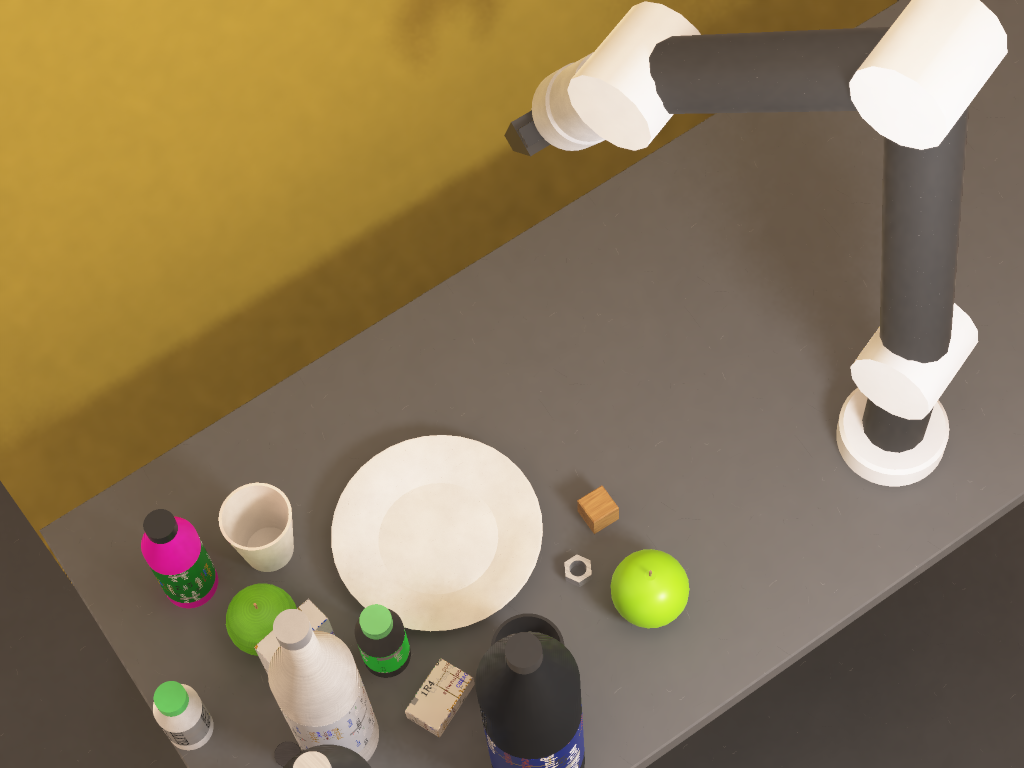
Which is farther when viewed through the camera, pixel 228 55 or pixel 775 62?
pixel 228 55

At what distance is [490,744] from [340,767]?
191mm

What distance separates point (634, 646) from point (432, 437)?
0.296 m

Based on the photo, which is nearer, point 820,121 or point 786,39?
point 786,39

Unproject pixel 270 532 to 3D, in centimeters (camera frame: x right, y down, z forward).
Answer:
(-24.3, 14.9, 192.5)

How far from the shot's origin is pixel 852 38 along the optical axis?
1.448m

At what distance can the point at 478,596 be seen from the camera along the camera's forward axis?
6.149 ft

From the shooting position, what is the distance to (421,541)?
1.912 meters

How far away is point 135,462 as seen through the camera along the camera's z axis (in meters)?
2.274

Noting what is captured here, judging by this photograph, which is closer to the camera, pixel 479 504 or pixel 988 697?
pixel 479 504

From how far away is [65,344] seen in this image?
2.006m

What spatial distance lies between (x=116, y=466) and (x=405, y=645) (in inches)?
23.10

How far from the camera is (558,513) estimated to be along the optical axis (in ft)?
6.307

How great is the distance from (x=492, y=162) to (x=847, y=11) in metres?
0.566

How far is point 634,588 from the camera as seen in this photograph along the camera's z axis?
5.944 feet

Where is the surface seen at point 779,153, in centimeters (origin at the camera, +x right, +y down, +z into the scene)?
(29.4, -25.4, 210.7)

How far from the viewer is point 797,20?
242.5cm

